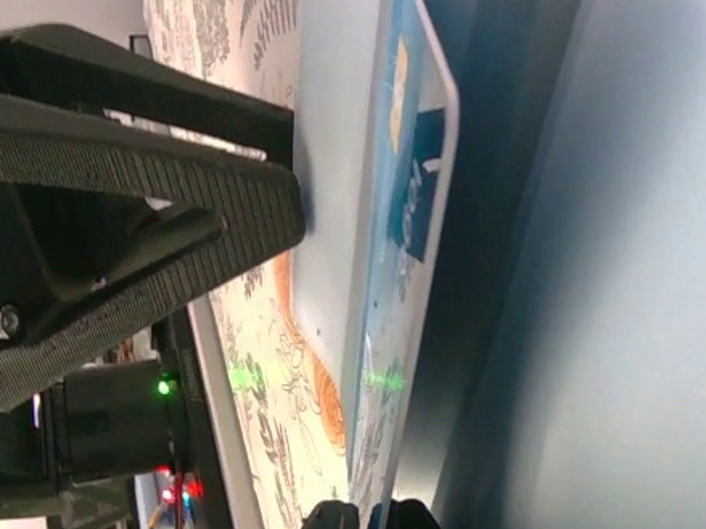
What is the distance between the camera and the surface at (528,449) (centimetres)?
Somewhere near 9.8 centimetres.
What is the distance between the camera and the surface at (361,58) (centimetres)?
Somewhere near 10.4 centimetres.
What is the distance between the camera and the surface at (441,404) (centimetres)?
Somewhere near 11.8 centimetres.
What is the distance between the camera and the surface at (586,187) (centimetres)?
Somewhere near 8.2 centimetres.
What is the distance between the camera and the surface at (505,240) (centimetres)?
Somewhere near 9.8 centimetres.
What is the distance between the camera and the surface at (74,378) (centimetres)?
Somewhere near 36.0 centimetres.
